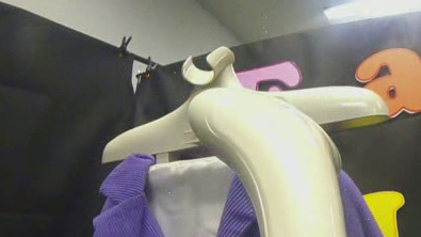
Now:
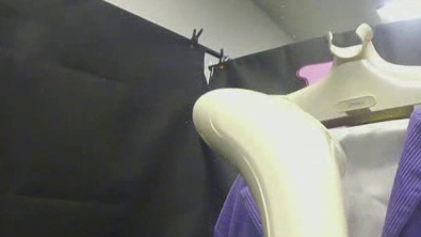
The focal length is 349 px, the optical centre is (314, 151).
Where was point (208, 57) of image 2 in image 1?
[137, 64]
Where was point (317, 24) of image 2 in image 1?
[254, 26]
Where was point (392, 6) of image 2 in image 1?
[337, 8]
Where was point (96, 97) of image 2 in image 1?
[21, 112]
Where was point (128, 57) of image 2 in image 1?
[54, 69]
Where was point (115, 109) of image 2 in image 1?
[39, 122]
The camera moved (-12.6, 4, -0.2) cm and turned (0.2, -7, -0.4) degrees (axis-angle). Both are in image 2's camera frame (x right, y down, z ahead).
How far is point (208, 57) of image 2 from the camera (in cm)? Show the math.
Same point in image 1: (137, 64)
Lens distortion: too large to triangulate
Depth by eye ≈ 133.5 cm
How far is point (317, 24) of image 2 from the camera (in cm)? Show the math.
Same point in image 1: (254, 26)
Lens distortion: too large to triangulate
Depth by eye ≈ 307.2 cm
